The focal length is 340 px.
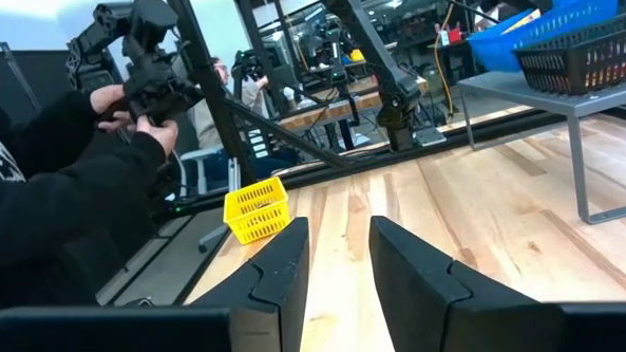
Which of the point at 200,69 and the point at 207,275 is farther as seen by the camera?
the point at 200,69

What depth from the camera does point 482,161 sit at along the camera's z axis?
61.2cm

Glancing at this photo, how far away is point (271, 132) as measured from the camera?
0.743m

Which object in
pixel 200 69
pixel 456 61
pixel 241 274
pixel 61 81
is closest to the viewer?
pixel 241 274

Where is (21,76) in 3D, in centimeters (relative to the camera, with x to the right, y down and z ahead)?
(-193.6, -65.9, 226.9)

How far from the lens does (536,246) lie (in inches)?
14.50

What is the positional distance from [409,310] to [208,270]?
52.1 cm

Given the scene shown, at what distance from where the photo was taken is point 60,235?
36.9 centimetres

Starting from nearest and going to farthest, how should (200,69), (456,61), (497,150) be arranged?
(497,150)
(200,69)
(456,61)

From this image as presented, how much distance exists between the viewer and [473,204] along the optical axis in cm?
48.6

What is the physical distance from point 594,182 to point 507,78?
195 mm

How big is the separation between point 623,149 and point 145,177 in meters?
0.677

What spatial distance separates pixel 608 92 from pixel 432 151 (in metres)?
0.375

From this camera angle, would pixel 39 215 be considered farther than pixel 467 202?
No

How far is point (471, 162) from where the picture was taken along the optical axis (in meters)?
0.623

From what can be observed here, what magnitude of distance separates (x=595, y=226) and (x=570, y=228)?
0.023 metres

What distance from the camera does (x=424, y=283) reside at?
0.219 feet

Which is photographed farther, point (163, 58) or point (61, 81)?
point (61, 81)

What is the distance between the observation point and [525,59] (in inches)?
17.01

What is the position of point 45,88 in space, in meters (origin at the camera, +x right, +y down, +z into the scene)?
(-1.887, -0.618, 2.411)

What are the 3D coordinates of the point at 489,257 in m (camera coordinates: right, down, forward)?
(0.196, 0.090, 0.378)

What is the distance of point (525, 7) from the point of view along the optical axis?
50.8 cm

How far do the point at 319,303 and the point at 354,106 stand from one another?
1.369 meters
